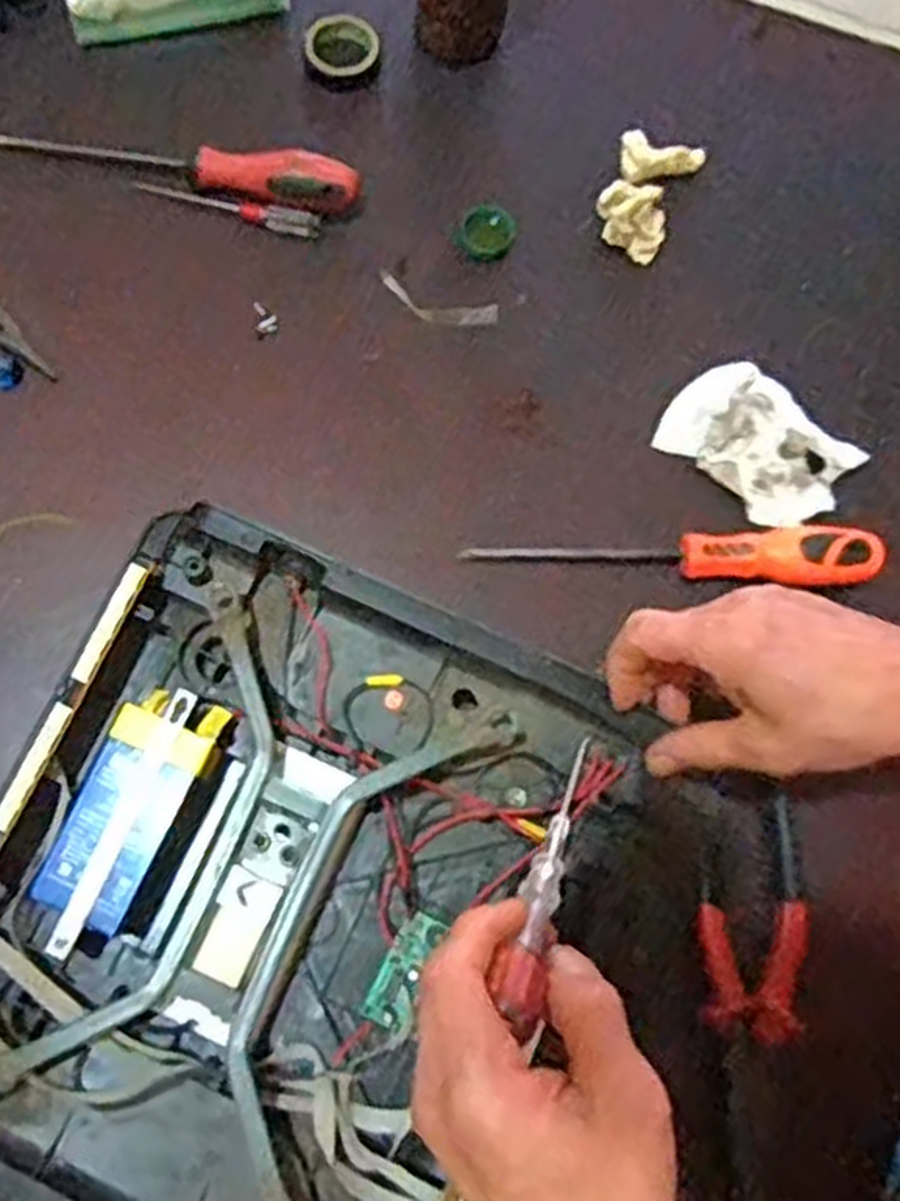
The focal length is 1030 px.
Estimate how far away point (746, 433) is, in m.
0.582
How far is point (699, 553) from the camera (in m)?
0.555
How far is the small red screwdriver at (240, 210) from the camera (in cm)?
64.2
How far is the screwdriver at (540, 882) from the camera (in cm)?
43.3
